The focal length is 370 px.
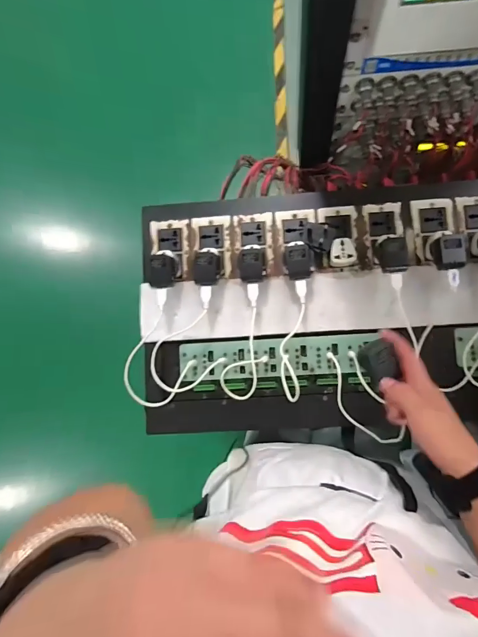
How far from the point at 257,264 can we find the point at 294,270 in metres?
0.056

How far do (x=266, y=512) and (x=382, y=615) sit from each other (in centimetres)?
12.8

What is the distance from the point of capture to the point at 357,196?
601 millimetres

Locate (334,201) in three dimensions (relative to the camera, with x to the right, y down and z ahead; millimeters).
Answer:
(163, -197, 602)

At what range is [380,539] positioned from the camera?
26.1 centimetres

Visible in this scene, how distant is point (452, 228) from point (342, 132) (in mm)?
266

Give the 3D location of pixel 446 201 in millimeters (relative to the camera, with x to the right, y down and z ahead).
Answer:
(337, -189, 558)

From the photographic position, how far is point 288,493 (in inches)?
13.20

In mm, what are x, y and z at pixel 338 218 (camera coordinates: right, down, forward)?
(165, -163, 582)

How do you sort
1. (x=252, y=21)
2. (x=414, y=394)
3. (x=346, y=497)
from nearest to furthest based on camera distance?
(x=346, y=497)
(x=414, y=394)
(x=252, y=21)

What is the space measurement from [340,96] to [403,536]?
605 mm

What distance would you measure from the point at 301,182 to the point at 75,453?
6.951ft

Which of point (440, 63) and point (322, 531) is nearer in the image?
point (322, 531)

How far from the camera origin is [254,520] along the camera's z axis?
299mm

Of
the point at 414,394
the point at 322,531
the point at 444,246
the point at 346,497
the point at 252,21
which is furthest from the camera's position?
the point at 252,21

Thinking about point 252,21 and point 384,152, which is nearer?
point 384,152

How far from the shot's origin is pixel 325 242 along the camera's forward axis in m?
0.555

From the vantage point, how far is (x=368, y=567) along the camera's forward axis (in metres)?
0.237

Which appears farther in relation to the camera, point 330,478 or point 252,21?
point 252,21

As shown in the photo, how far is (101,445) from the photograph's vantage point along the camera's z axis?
2.356 m

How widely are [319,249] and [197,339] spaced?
24.3 centimetres

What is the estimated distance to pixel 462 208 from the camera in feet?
1.810

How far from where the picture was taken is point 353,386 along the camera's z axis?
1.867ft
